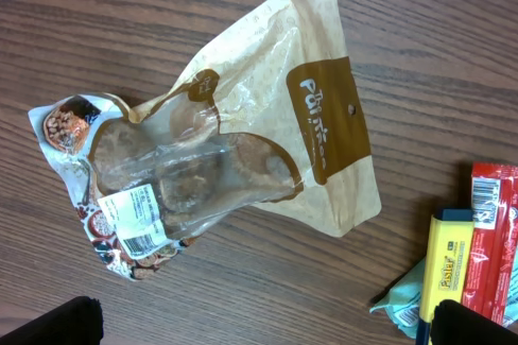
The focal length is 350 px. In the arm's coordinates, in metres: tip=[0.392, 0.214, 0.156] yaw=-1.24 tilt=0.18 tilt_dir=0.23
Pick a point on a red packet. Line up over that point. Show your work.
Red packet: pixel (501, 180)
Spot straight below the gripper: (265, 193)
Gap right in the picture ≈ 0.148 m
Gap up in the picture ≈ 0.009 m
Picture right, in the arm's axes = (cos(yaw), sin(yaw)) = (cos(-1.24), sin(-1.24)) = (0.325, -0.946)
Picture up, in the arm's axes = (-sin(yaw), cos(yaw)) = (0.946, 0.325)
Move = gap right × picture right + gap up × picture up = 0.148 × (0.325, -0.946) + 0.009 × (0.946, 0.325) = (0.057, -0.137) m
Target = tip + move = (0.392, 0.214) + (0.057, -0.137) = (0.449, 0.077) m
Distance to move = √(0.057² + (-0.137)²) = 0.148 m
Already lined up (within 0.02 m)? 0.148 ≥ 0.02, so no
